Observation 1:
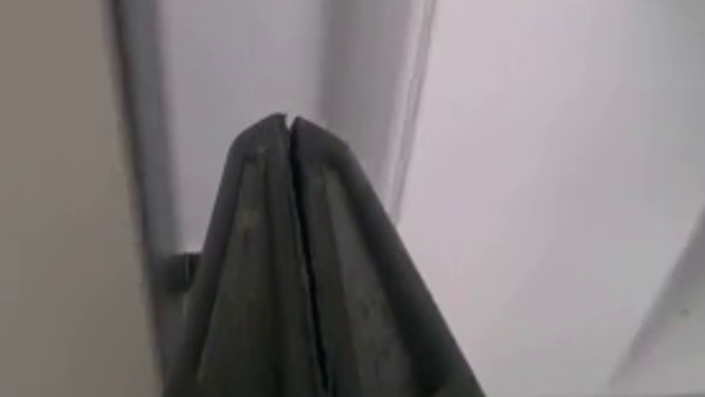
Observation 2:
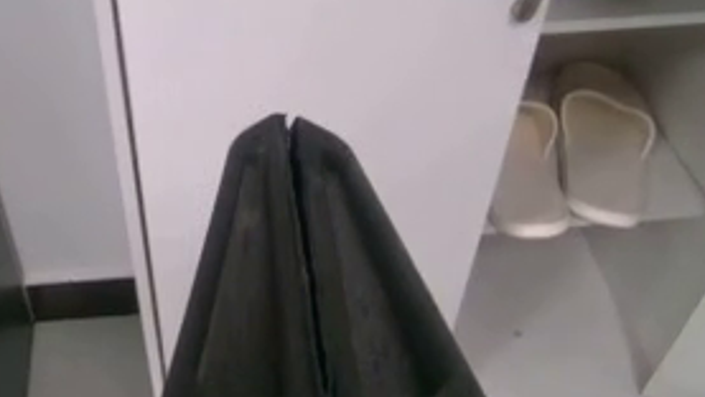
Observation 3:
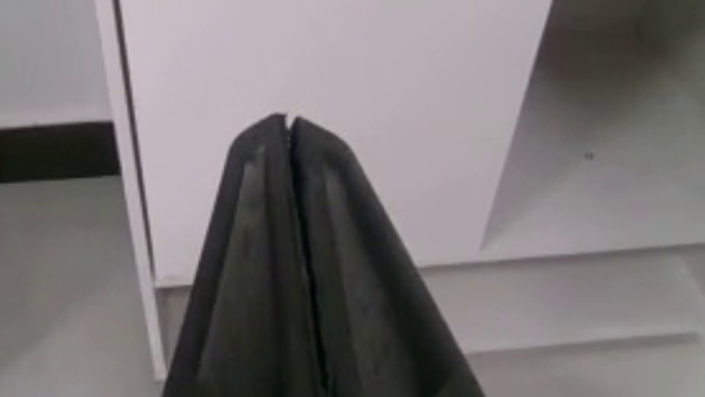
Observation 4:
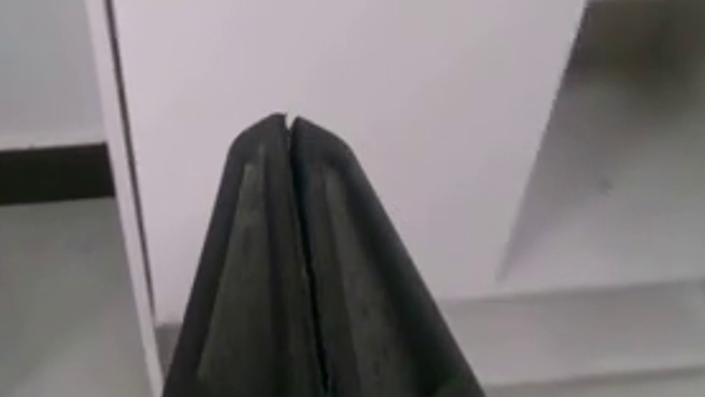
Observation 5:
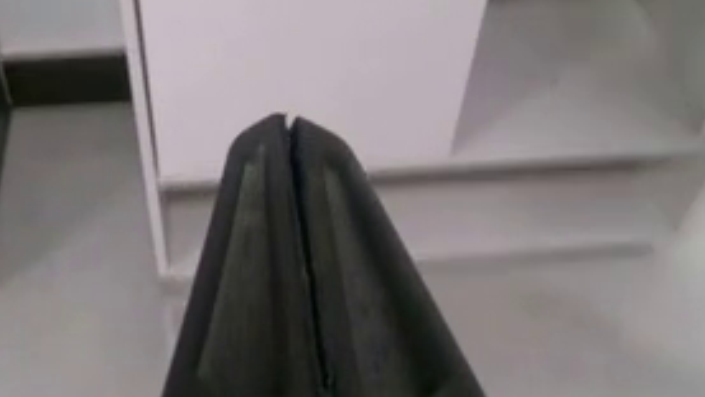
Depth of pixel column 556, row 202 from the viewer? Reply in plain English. 881 millimetres, roughly.
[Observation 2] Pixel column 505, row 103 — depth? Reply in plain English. Looks like 547 millimetres.
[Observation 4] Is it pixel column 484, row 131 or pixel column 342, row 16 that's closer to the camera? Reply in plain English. Going with pixel column 342, row 16.
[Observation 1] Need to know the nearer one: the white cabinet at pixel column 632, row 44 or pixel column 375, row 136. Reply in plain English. The white cabinet at pixel column 632, row 44 is nearer.
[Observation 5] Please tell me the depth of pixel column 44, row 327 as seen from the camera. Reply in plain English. It's about 764 millimetres away.
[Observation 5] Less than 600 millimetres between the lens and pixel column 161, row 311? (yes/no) No.
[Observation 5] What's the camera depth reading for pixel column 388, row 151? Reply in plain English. 721 millimetres from the camera.
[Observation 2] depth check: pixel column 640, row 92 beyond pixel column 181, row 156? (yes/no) Yes.
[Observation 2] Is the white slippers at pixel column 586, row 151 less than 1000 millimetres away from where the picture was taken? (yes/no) Yes.
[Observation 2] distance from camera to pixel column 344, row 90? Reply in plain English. It's about 508 millimetres away.
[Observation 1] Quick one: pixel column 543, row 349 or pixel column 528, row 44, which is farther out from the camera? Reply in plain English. Farther: pixel column 543, row 349
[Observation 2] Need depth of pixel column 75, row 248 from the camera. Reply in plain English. It's about 993 millimetres away.
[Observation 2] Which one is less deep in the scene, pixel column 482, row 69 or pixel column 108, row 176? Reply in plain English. Pixel column 482, row 69, it seems.
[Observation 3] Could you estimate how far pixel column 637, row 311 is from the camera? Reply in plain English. About 805 millimetres.
